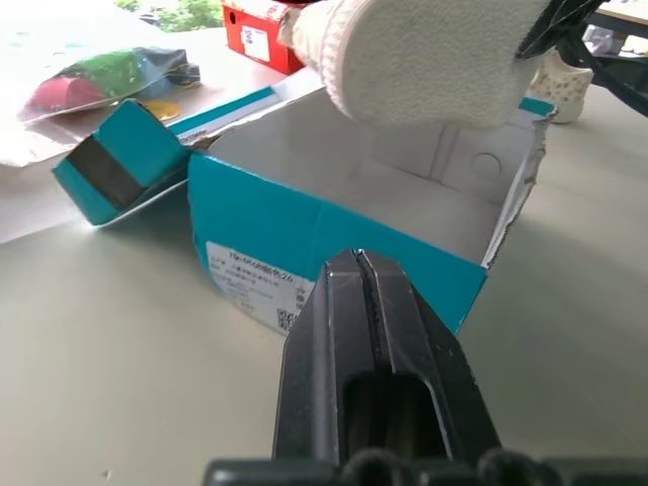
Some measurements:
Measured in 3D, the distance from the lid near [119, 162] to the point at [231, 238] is 80 millimetres.
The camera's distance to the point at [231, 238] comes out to 189 millimetres.
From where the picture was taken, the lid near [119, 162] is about 211 millimetres away.
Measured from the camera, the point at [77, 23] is 380 millimetres away.
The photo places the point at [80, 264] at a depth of 231 millimetres.
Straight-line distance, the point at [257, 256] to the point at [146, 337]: 73 millimetres.
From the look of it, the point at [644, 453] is 181 millimetres from the camera.
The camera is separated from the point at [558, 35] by 191 millimetres.
